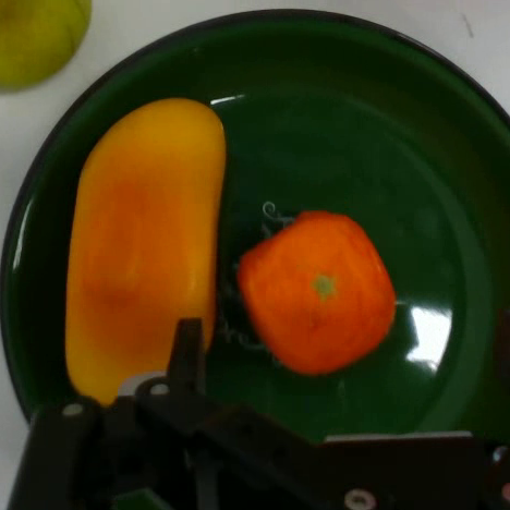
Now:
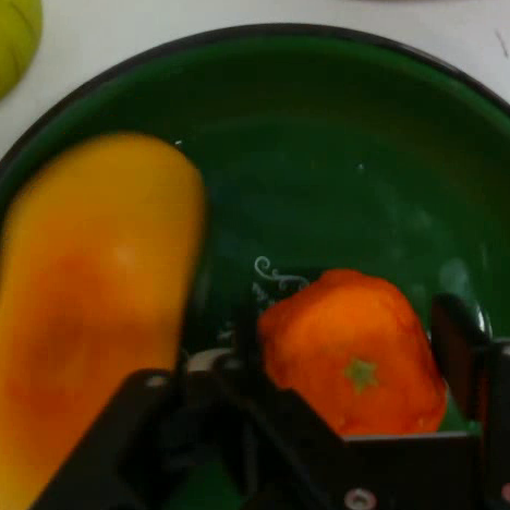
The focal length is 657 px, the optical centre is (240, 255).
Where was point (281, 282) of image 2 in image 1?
[284, 222]
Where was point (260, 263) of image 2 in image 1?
[267, 207]
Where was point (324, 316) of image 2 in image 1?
[314, 238]
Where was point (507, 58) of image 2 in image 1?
[472, 38]
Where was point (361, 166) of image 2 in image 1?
[349, 127]
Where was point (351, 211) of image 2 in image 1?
[341, 165]
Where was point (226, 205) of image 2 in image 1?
[238, 159]
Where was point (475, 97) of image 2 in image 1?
[442, 70]
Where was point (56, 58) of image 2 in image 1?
[100, 37]
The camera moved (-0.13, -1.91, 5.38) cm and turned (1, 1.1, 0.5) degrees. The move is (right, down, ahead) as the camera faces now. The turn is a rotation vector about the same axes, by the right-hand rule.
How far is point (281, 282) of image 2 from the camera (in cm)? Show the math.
Same point in image 1: (284, 222)
Lens distortion: small
Corrected for the turn = (284, 222) rotated by (-1, -1.1, -0.5) degrees = (271, 233)
Shift in y = 233 - 282 = -49 px
Pixels from centre = 233 - 255 = -22 px
Depth = (focal length · move down - pixels from centre · move ahead) / shift = (657 · (-1.91) - (-22) · 5.38) / (-49) = (-1254.87 - (-118.36)) / (-49) = -1136.51 / (-49) = 23.2 cm
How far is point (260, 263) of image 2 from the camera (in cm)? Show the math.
Same point in image 1: (267, 207)
Lens distortion: small
Corrected for the turn = (267, 207) rotated by (-1, -1.1, -0.5) degrees = (254, 218)
Shift in y = 218 - 263 = -45 px
Pixels from centre = 218 - 255 = -37 px
Depth = (focal length · move down - pixels from centre · move ahead) / shift = (657 · (-1.91) - (-37) · 5.38) / (-45) = (-1254.87 - (-199.06)) / (-45) = -1055.81 / (-45) = 23.5 cm
